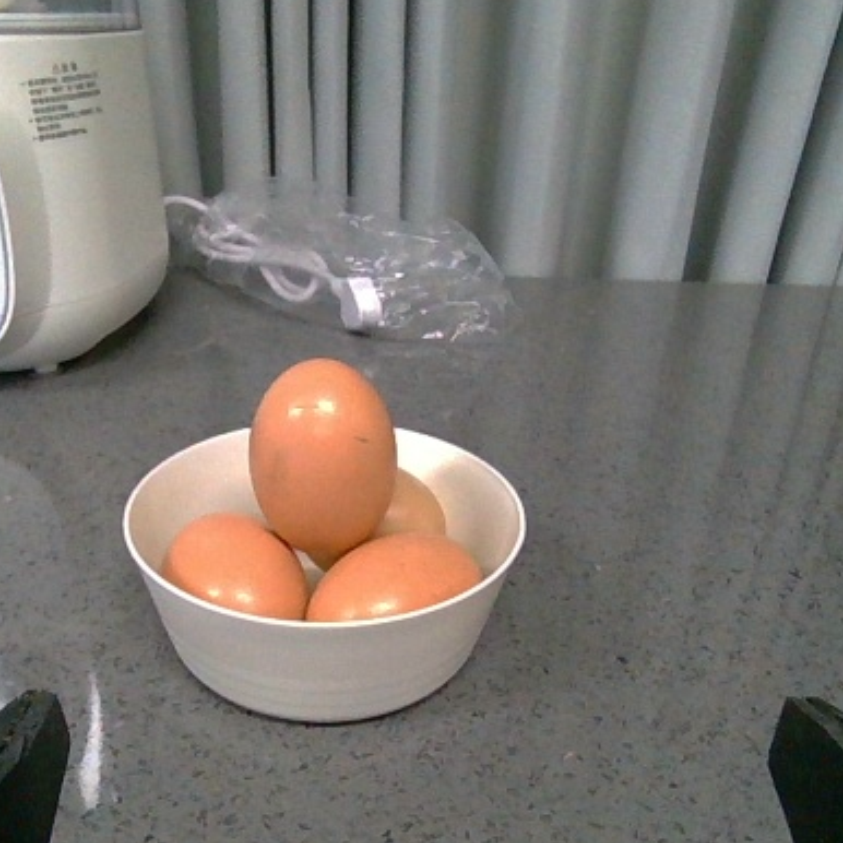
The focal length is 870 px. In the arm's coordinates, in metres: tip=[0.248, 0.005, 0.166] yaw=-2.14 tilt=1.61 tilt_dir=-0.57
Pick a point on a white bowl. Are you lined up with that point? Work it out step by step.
White bowl: pixel (333, 656)
Where the gripper would land if lowered vertically: below the picture
Offset right in the picture ~ -0.011 m
Offset up in the picture ~ 0.101 m
Picture right, in the arm's axes = (cos(yaw), sin(yaw)) = (cos(-2.14), sin(-2.14)) = (-0.539, -0.842)
Picture up, in the arm's axes = (-sin(yaw), cos(yaw)) = (0.842, -0.539)
Move = offset right * picture right + offset up * picture up = -0.011 * (-0.539, -0.842) + 0.101 * (0.842, -0.539) = (0.091, -0.045) m
New position = tip + move = (0.248, 0.005) + (0.091, -0.045) = (0.339, -0.040) m
Distance to move = sqrt(0.091**2 + (-0.045)**2) = 0.102 m
Lined up (within 0.02 m)? 0.102 >= 0.02, so no
